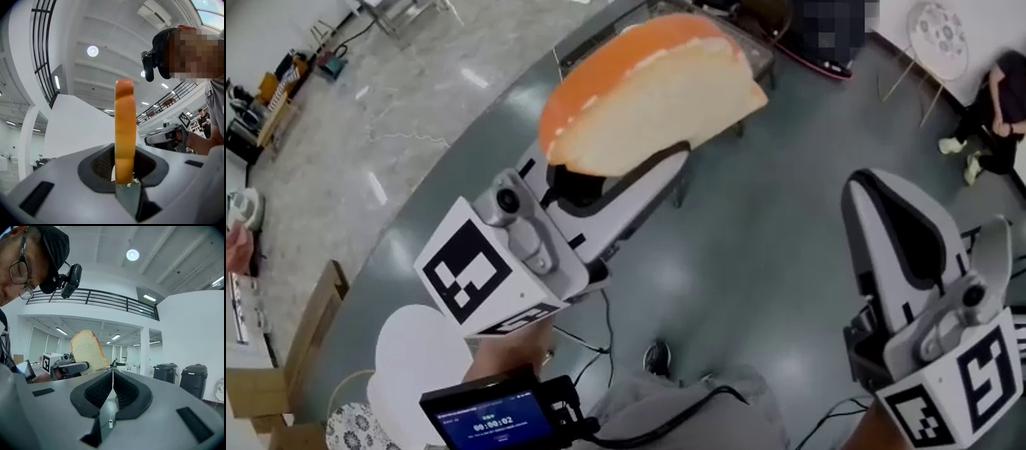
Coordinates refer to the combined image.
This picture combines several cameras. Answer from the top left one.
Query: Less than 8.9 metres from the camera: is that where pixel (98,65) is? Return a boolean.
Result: true
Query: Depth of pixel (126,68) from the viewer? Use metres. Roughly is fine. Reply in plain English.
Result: The scene depth at pixel (126,68) is 4.4 metres.
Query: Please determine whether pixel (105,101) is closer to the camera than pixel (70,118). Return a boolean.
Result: false
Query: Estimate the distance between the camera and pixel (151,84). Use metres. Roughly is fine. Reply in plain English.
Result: The depth of pixel (151,84) is 5.2 metres.
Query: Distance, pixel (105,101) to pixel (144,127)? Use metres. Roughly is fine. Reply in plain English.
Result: Measured in 3D, the distance from pixel (105,101) to pixel (144,127) is 4.8 metres.
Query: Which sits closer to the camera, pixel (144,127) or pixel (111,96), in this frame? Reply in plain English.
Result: When pixel (144,127) and pixel (111,96) are compared by distance to the camera, the closer is pixel (144,127).
